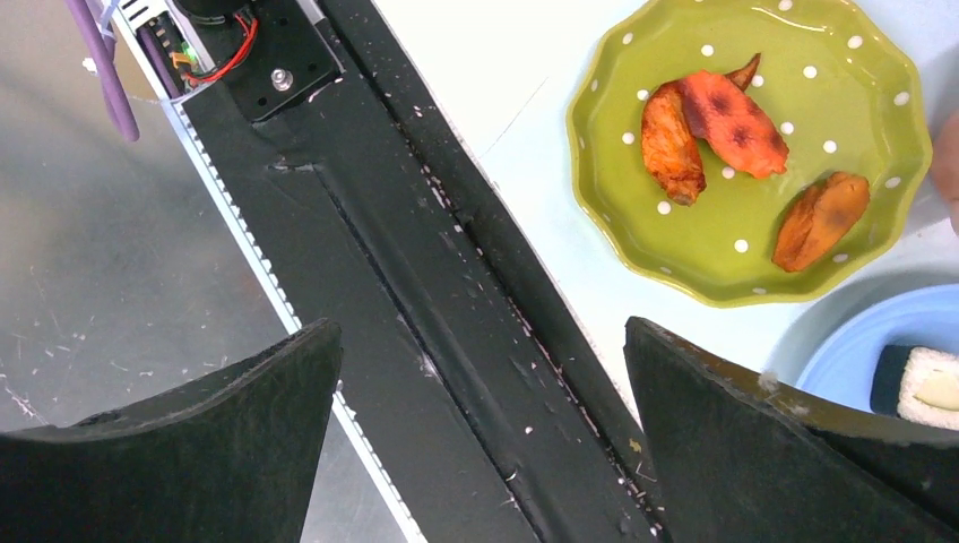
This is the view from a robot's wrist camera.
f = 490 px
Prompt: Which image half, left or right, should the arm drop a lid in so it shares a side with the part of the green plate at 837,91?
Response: right

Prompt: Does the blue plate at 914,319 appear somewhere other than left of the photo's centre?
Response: yes

